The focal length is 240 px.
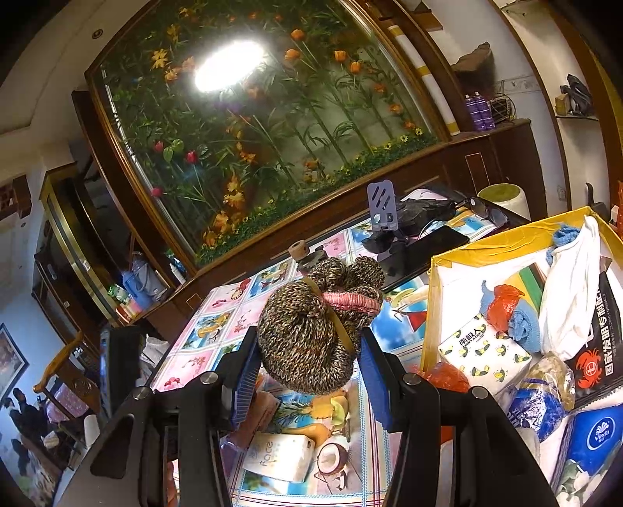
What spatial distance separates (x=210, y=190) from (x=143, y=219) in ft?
2.08

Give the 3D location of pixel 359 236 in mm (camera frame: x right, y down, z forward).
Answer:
(122, -77, 541)

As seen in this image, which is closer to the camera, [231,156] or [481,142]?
[481,142]

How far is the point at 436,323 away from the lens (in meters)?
0.20

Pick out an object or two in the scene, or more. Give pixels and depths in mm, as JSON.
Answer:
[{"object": "white tissue pack", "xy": [278, 456], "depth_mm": 166}, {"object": "phone stand", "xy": [384, 208], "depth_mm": 363}]

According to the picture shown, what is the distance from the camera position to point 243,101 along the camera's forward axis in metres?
1.06

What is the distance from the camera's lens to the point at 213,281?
4.967 ft

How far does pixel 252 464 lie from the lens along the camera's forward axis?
0.17 metres

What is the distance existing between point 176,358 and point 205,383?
1.707 ft

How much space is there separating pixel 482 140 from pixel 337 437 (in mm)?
1413

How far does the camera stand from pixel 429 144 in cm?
107.2

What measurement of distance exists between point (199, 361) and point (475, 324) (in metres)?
0.48

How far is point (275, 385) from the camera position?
0.28 meters

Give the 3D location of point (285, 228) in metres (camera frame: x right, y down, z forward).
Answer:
(-0.120, -0.230, 1.321)

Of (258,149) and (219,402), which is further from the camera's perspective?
(258,149)

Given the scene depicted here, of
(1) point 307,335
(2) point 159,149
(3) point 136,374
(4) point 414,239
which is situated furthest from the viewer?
(2) point 159,149

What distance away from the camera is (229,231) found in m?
1.42

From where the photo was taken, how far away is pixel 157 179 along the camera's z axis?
131.3cm
